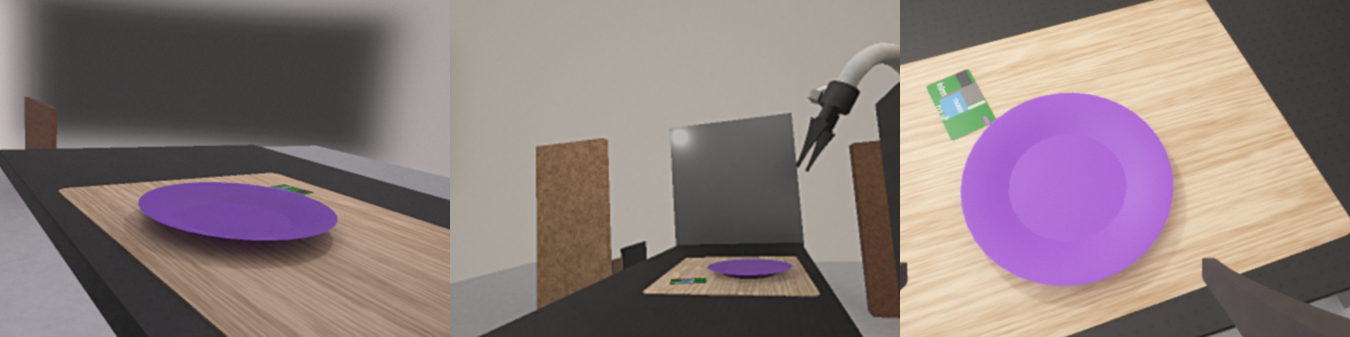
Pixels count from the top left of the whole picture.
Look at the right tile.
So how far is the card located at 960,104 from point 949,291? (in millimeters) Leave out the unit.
207
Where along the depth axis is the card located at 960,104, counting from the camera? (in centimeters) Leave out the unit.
48.1
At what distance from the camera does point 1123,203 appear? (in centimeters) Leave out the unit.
43.4
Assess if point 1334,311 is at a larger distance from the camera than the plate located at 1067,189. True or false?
True
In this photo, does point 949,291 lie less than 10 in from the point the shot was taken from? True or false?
False
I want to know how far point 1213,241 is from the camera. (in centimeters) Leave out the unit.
42.7
